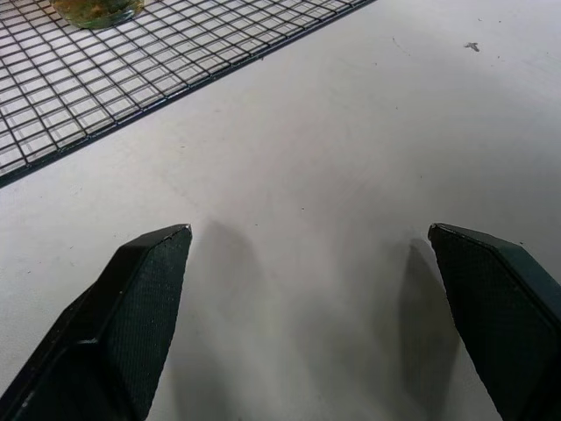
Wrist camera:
From the lens, pixel 527,66 is about 15.8 centimeters away.
Of pixel 475,336 and pixel 79,81, the lower depth value goes to pixel 475,336.
As for pixel 123,317 and pixel 370,256, the farther away is pixel 370,256.
